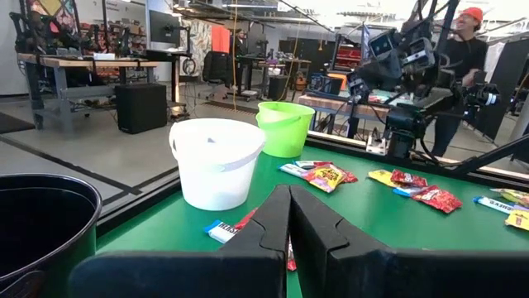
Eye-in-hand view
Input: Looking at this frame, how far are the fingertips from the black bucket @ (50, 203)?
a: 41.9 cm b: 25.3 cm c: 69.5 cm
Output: b: 25.3 cm
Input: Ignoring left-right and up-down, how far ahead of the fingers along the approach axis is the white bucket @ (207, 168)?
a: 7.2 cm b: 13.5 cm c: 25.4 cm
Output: c: 25.4 cm
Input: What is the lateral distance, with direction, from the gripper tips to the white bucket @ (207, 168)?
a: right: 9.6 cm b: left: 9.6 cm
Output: b: left: 9.6 cm
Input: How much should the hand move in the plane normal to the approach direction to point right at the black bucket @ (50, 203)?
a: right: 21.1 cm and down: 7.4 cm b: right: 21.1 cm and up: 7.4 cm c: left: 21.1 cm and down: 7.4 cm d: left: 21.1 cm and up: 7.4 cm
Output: c: left: 21.1 cm and down: 7.4 cm
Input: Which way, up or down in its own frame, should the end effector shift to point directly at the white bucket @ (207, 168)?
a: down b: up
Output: a: down
